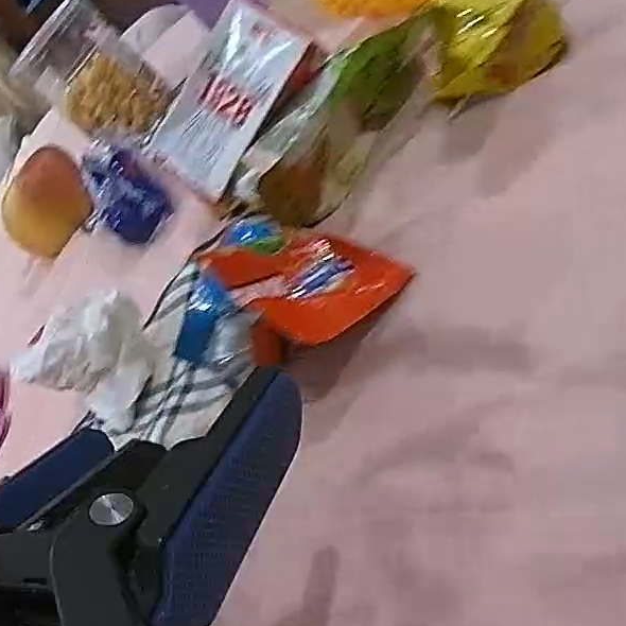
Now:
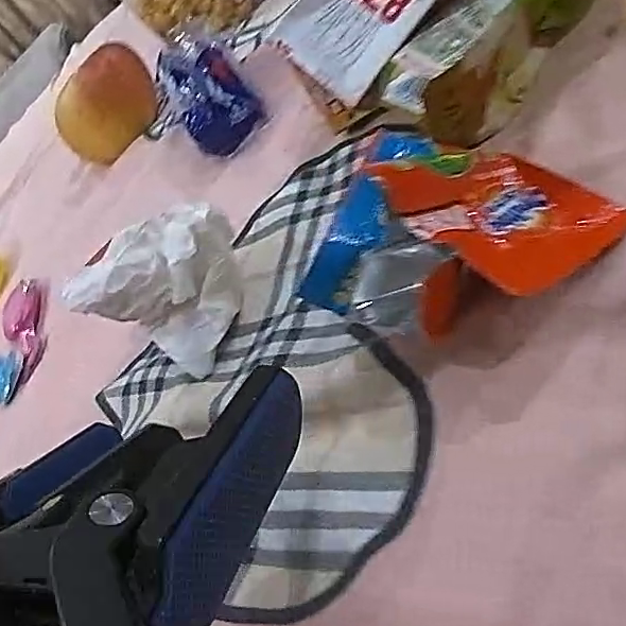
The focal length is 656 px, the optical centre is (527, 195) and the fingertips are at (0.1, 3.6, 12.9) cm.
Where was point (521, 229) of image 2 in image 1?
[324, 292]
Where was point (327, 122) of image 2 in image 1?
[212, 212]
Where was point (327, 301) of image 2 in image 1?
[201, 360]
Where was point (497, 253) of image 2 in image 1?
[298, 313]
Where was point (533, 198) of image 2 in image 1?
[339, 265]
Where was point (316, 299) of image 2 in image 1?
[194, 359]
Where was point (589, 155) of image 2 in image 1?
[392, 224]
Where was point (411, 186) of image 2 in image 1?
[234, 265]
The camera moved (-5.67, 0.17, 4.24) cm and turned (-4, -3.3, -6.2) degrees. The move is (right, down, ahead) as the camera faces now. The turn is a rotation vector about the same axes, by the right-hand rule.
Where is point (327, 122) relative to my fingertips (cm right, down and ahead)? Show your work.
Same point in image 1: (212, 212)
Lens distortion: too large to triangulate
Estimated depth ~ 27.6 cm
Right of the camera ~ -8.8 cm
Down from the camera ~ -3.2 cm
From the fingertips = (right, down, depth) - fingertips = (-8.8, -3.2, 27.6) - (0.1, 3.6, 12.9) = (-8.9, -6.8, 14.7) cm
Between the fingers? no
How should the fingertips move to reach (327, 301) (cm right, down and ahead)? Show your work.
Same point in image 1: (201, 360)
Lens distortion: too large to triangulate
Estimated depth ~ 18.4 cm
Right of the camera ~ -5.9 cm
Down from the camera ~ 3.1 cm
From the fingertips = (right, down, depth) - fingertips = (-5.9, 3.1, 18.4) - (0.1, 3.6, 12.9) = (-6.0, -0.5, 5.5) cm
Between the fingers? no
